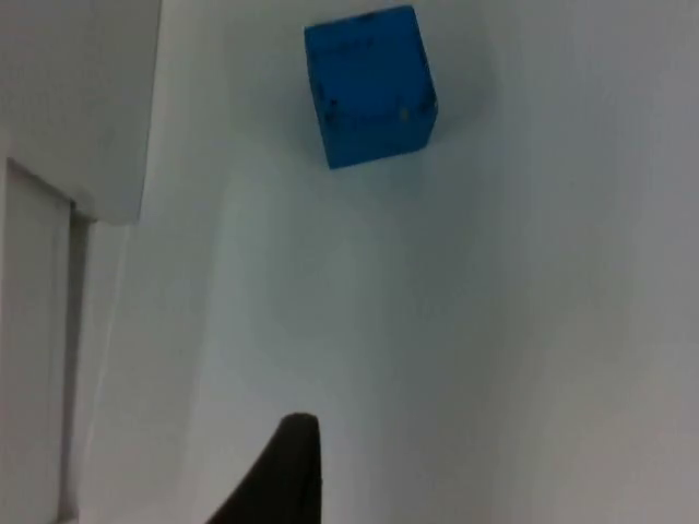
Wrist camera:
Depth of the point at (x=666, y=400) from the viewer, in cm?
30.6 centimetres.

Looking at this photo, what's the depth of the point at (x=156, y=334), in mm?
311 millimetres.

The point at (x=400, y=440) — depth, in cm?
30.3 centimetres.

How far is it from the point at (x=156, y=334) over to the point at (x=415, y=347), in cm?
12.1 centimetres.

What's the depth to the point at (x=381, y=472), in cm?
30.1 centimetres.

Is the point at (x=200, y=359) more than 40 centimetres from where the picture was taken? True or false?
False.

